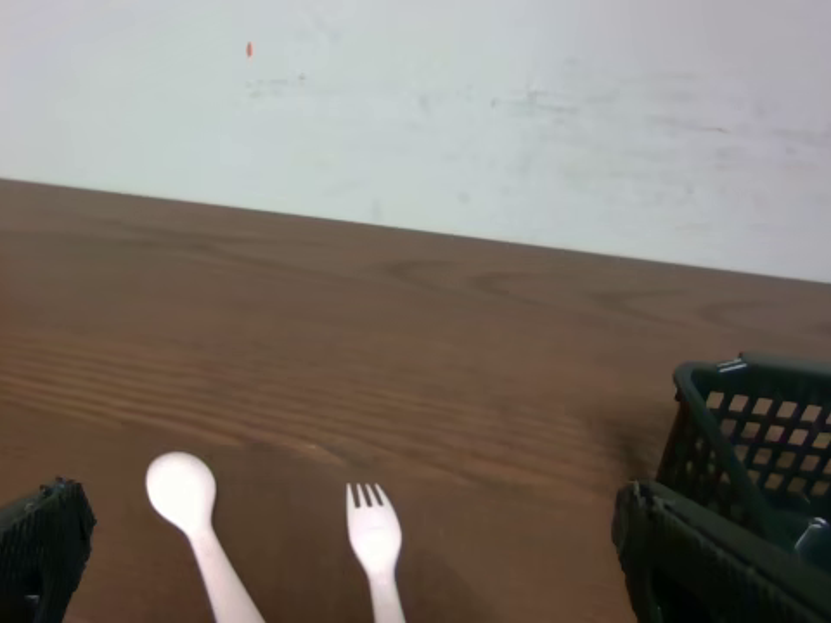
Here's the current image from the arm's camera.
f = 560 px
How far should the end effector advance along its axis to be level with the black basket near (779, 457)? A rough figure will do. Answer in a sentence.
The forward offset of the black basket from the gripper's fingertips along the approach axis is 16 centimeters.
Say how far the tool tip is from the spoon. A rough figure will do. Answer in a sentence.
Distance from the claw tips to the spoon is estimated at 23 centimeters.
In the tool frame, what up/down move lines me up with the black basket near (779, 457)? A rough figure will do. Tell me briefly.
It's 13 centimeters down in the gripper's frame.
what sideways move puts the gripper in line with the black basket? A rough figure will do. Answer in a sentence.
I need to move sideways to line up with the black basket, and the move is 23 centimeters right.
